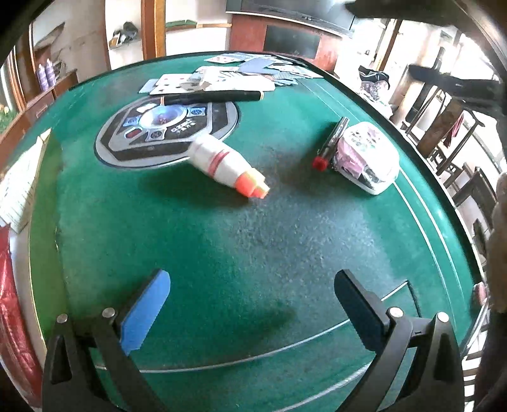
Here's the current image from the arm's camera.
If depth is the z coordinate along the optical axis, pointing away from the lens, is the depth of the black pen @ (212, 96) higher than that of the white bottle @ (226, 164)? yes
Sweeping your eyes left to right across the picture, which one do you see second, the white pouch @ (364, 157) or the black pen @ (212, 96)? the white pouch
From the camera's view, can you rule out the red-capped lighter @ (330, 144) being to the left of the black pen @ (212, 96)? yes
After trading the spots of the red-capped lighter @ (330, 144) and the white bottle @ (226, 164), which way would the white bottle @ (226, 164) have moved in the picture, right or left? right
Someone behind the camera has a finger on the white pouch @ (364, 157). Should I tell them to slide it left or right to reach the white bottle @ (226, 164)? left
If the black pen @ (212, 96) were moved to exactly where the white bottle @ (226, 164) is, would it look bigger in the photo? yes
